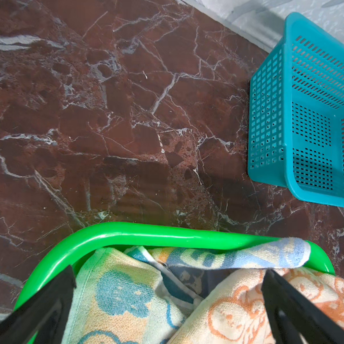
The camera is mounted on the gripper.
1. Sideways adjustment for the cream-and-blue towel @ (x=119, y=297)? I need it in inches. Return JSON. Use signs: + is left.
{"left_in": 1.9}
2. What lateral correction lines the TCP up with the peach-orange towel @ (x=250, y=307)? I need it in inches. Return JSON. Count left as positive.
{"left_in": -3.4}
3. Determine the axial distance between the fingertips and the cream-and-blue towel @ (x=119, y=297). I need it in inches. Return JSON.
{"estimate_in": 2.5}
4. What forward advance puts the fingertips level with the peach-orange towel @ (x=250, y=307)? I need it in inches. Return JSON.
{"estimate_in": 2.2}
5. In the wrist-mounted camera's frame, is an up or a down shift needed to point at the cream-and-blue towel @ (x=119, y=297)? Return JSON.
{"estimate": "down"}
